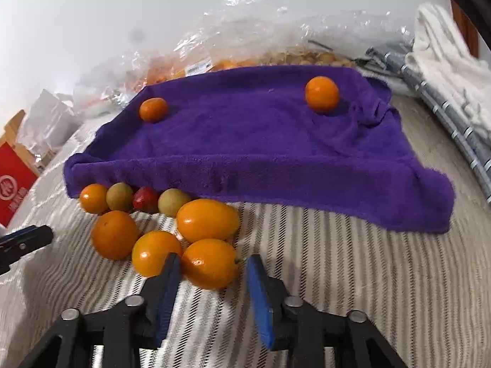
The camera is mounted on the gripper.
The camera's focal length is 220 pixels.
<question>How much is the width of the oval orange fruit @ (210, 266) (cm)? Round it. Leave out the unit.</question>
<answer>3</answer>
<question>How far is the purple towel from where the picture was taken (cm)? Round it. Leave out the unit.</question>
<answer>21</answer>
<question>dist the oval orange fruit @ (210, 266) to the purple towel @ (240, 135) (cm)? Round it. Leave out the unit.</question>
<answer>15</answer>
